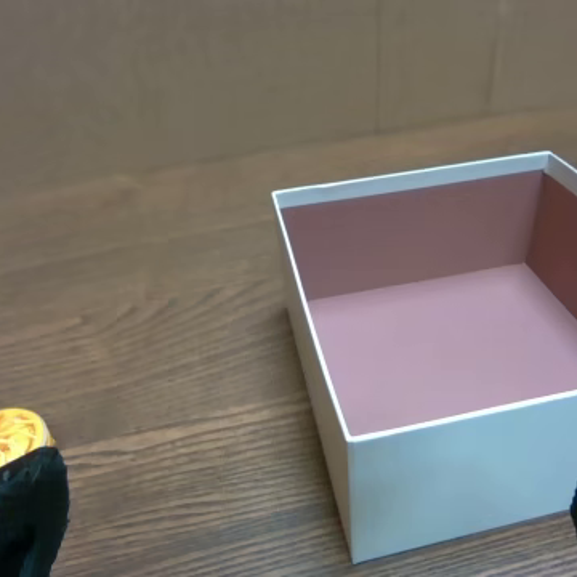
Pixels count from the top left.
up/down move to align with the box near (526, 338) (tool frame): 0.10 m down
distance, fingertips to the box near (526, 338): 0.27 m
